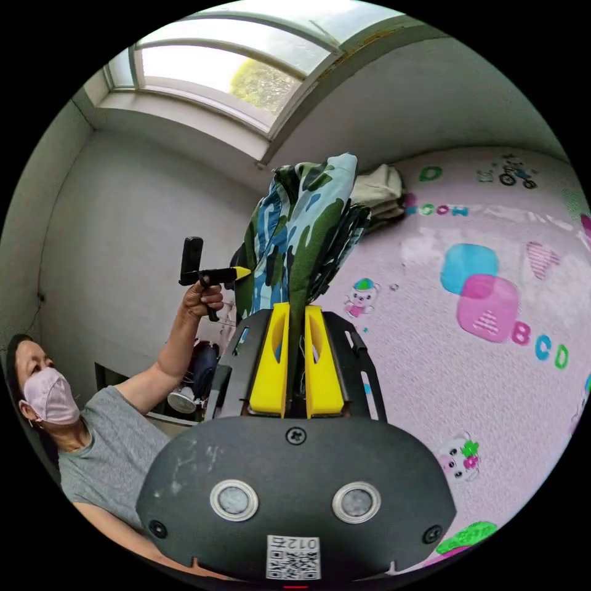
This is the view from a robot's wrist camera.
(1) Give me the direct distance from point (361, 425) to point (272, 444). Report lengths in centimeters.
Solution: 2.9 cm
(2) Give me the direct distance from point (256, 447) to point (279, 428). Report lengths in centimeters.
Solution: 1.0 cm
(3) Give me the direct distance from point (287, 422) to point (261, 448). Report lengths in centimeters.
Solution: 1.2 cm
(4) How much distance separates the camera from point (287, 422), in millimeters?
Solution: 47 mm
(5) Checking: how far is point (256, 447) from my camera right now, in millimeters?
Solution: 39 mm
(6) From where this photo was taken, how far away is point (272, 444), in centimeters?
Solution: 4.1 cm
